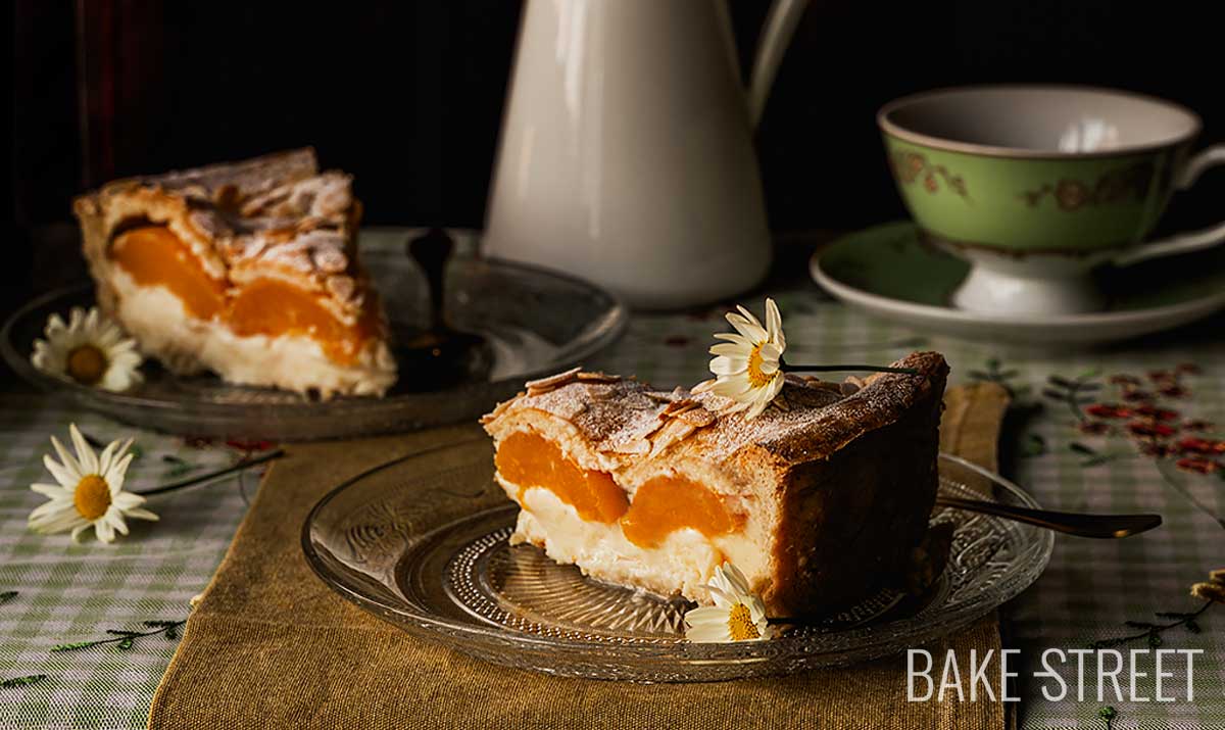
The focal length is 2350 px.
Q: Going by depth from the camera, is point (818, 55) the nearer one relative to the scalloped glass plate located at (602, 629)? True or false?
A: False.
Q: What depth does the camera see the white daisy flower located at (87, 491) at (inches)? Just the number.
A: 26
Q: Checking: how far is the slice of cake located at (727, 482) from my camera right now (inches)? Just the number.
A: 23
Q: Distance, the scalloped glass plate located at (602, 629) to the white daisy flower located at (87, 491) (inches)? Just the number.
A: 7
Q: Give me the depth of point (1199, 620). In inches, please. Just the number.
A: 24
